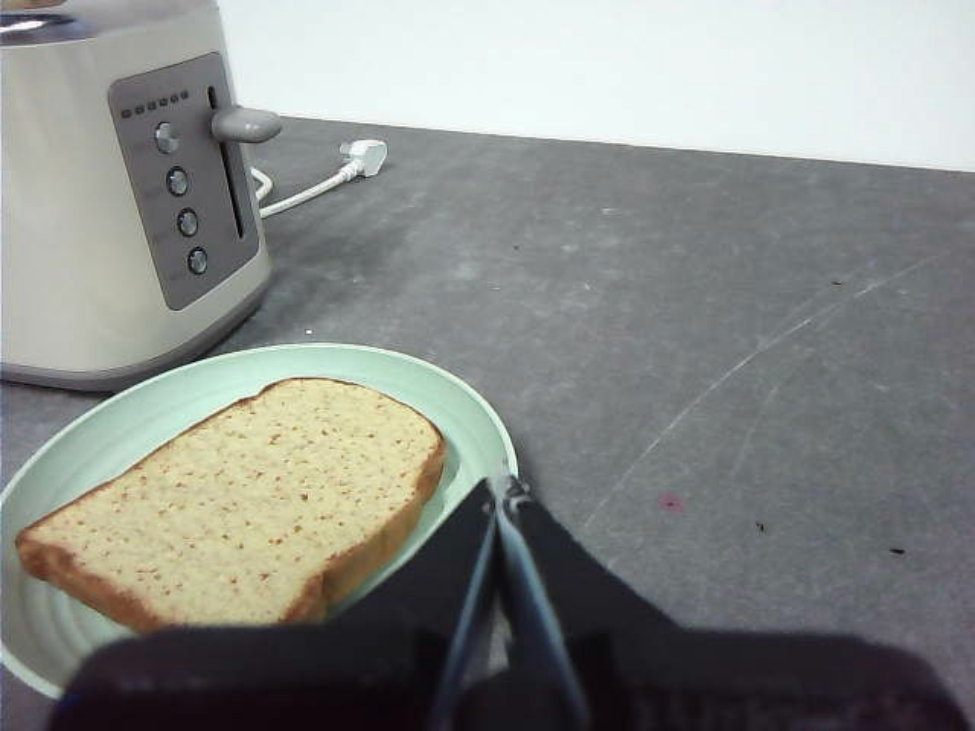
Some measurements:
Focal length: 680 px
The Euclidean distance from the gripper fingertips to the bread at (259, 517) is 159 millimetres.
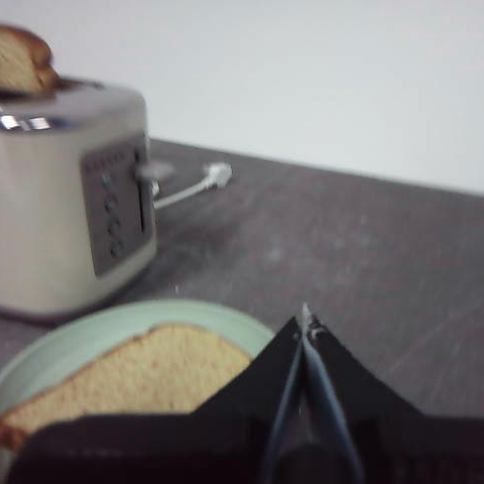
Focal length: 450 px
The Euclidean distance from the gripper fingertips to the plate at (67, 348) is 278 millimetres.
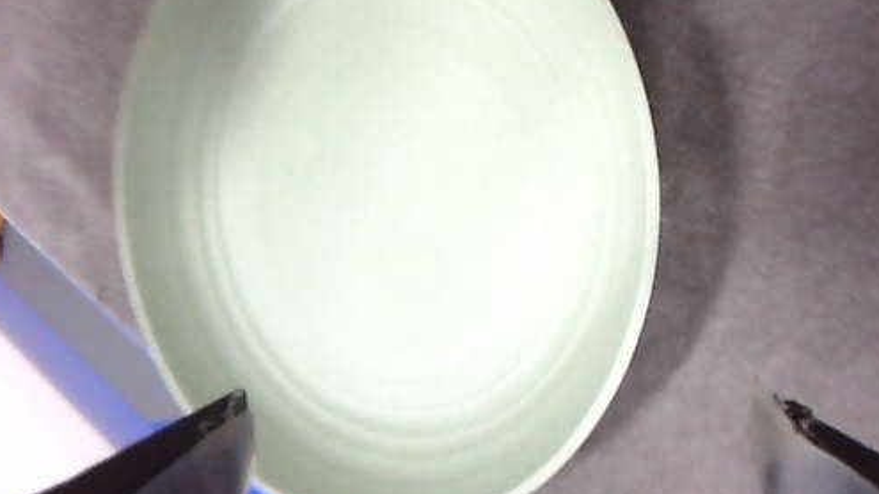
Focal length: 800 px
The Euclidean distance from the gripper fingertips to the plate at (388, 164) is 136 millimetres.
